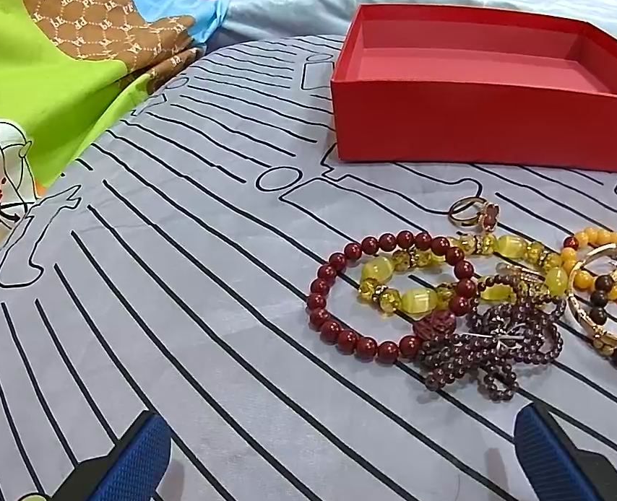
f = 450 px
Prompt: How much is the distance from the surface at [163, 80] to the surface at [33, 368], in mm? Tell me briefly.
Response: Straight line: 393 mm.

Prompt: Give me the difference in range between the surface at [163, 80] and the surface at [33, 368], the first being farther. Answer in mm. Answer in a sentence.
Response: My estimate is 303 mm.

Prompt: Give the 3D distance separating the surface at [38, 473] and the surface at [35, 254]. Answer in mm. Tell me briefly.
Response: Best guess: 137 mm.

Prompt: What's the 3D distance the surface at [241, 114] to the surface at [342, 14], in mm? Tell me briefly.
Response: About 309 mm, straight-line.

